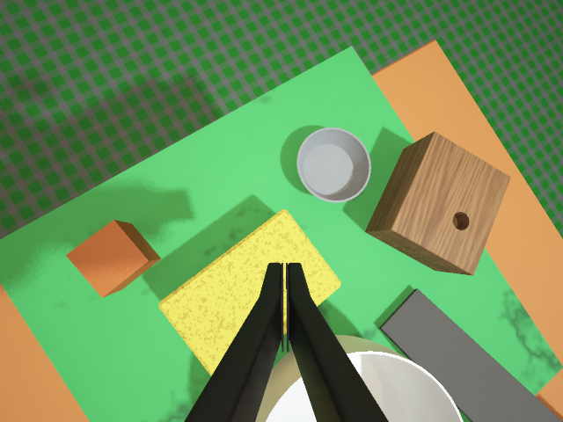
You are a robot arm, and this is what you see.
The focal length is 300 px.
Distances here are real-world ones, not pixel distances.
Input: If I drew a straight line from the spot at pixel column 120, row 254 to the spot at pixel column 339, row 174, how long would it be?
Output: 6.4in.
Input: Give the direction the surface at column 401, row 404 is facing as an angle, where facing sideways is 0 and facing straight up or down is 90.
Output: 20 deg.
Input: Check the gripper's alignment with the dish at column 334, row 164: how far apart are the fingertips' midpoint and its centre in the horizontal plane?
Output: 3.6in.
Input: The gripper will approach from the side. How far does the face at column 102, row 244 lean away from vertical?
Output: 90 deg.
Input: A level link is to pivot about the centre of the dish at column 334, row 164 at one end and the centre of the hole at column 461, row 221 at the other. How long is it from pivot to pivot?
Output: 3.7in.
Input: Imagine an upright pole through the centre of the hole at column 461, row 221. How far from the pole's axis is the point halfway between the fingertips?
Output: 5.5in.
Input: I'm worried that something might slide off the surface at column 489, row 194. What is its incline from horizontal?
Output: 0 deg.
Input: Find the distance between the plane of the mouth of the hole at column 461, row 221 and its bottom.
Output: 0.4in.
